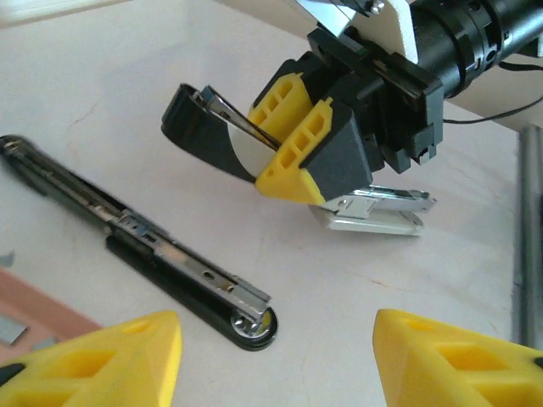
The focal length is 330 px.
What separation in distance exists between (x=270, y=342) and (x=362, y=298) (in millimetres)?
91

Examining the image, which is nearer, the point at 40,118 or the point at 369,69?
the point at 369,69

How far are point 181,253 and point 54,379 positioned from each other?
19.0cm

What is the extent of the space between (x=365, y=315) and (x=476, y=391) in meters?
0.230

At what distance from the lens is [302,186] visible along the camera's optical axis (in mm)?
182

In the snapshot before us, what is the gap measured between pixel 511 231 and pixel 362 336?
24.7 cm

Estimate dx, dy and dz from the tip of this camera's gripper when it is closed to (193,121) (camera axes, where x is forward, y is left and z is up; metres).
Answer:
(0.064, 0.038, 0.073)

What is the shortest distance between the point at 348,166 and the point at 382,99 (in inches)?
1.50

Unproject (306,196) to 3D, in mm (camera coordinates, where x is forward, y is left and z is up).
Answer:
(189, -20, 4)

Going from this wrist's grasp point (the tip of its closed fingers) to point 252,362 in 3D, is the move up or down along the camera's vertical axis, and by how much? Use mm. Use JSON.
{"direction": "down", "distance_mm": 76}

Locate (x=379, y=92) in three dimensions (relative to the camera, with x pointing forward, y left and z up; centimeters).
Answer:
(16.4, -5.3, 5.4)

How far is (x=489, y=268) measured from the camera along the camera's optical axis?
1.094ft

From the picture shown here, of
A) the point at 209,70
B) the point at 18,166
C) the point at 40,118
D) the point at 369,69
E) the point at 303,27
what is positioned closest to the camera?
the point at 369,69

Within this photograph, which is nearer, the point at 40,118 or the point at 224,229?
the point at 224,229

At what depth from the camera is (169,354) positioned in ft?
0.280

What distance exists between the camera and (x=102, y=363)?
0.072 meters

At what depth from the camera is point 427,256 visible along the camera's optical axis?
0.329 metres

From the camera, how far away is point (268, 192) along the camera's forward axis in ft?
0.643

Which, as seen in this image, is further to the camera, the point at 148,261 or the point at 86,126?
the point at 86,126

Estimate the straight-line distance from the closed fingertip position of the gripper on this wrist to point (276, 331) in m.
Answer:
0.161

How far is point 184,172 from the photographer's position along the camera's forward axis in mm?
343

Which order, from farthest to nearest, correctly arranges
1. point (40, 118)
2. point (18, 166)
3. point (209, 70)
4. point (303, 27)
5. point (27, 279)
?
point (303, 27) → point (209, 70) → point (40, 118) → point (18, 166) → point (27, 279)

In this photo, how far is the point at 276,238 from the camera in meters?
0.308

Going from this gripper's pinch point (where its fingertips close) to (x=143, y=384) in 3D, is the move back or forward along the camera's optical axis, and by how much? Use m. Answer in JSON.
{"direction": "back", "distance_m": 0.023}

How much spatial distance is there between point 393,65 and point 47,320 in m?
0.254

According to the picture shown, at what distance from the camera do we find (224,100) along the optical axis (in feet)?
0.552

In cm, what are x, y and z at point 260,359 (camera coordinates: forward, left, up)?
(23.4, 0.8, -11.0)
